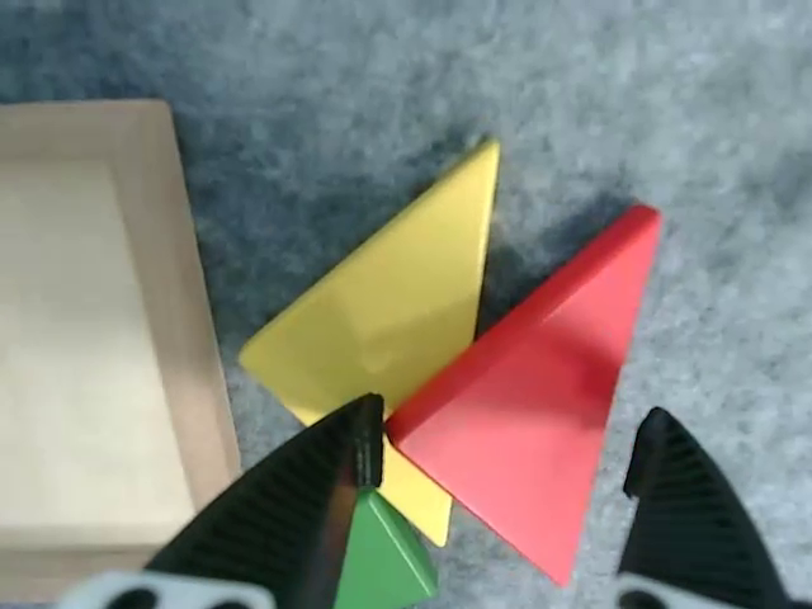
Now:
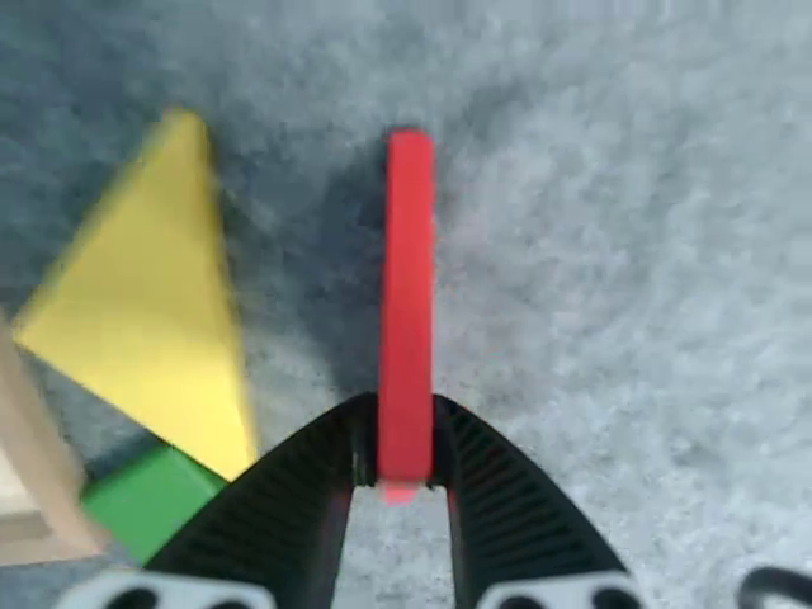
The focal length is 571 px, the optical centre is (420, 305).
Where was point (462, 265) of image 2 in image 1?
[720, 329]
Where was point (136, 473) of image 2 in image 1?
hidden
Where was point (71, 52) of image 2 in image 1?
[369, 61]
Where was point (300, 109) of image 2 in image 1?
[598, 151]
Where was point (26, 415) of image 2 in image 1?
[212, 444]
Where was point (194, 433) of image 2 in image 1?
[398, 479]
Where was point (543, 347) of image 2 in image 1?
[778, 421]
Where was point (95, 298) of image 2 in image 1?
[338, 327]
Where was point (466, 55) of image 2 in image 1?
[788, 116]
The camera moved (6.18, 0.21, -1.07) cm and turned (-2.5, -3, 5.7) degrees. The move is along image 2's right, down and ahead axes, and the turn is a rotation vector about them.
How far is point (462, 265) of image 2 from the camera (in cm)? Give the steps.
In image 1: (720, 329)
Lens distortion: small
With the camera's turn undone = (720, 329) rotated by (2.5, 3, -5.7) degrees = (759, 272)
Parallax in x = 759 - 462 = 297 px
Pixels from centre = 759 - 420 = 339 px
Depth = (focal length * move right - pixels from centre * move ahead) / parallax = (571 * 6.18 - 339 * (-1.07)) / 297 = (3528.78 - (-362.73)) / 297 = 3891.51 / 297 = 13.1 cm
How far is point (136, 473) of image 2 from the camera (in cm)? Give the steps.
In image 1: hidden, so can't triangulate
Depth by eye ~ 15.1 cm
